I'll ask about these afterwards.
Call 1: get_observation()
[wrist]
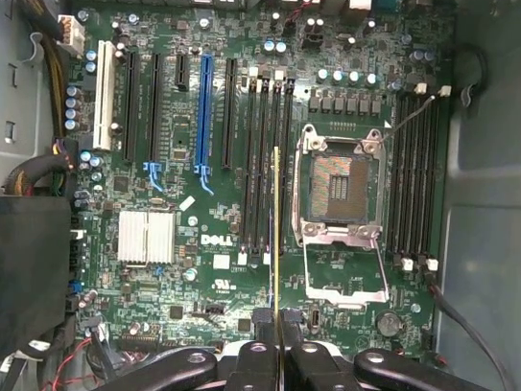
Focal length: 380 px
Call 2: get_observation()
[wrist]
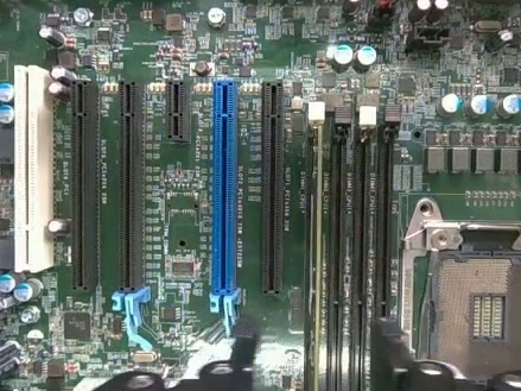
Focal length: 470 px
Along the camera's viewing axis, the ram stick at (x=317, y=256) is 202 mm out.
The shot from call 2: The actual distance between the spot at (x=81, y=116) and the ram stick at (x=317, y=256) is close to 117 mm.
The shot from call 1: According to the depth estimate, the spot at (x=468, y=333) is 255 mm from the camera.
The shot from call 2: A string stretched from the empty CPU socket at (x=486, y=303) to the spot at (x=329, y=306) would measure 70 mm.
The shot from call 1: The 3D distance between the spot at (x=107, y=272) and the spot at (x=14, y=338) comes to 93 mm.
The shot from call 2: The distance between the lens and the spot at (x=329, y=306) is 203 mm.
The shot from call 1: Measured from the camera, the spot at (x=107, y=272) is 316 mm away.
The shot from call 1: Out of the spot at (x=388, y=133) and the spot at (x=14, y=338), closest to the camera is the spot at (x=14, y=338).
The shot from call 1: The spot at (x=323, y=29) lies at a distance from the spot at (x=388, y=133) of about 103 mm.
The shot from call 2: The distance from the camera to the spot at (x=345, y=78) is 202 mm.
